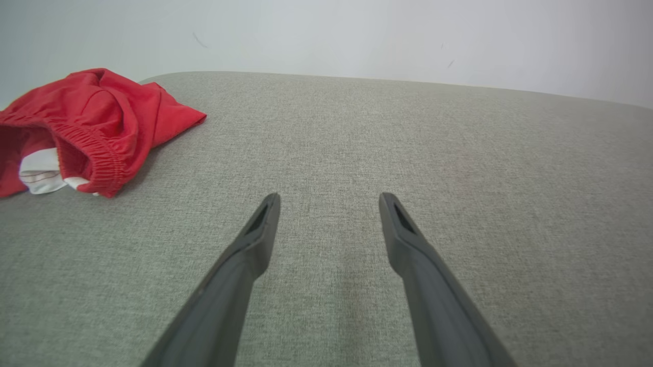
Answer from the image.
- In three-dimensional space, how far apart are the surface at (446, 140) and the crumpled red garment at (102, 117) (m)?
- 0.299 meters
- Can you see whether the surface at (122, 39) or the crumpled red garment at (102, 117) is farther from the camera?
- The surface at (122, 39)
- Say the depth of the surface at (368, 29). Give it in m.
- 0.526 meters
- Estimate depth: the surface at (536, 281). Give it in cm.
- 15.2 centimeters
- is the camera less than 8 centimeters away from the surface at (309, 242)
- Nope
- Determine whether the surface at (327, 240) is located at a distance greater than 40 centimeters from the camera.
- Nope
